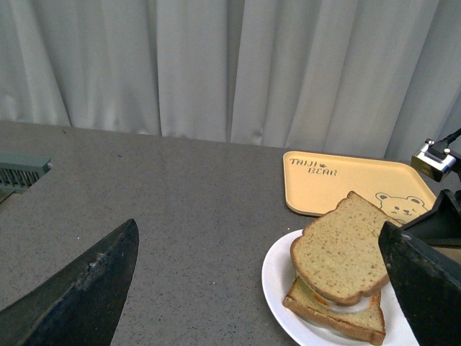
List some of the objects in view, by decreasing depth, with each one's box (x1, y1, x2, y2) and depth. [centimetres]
gray curtain: [0, 0, 461, 160], 63.4 cm
yellow cutting board: [283, 151, 436, 223], 61.8 cm

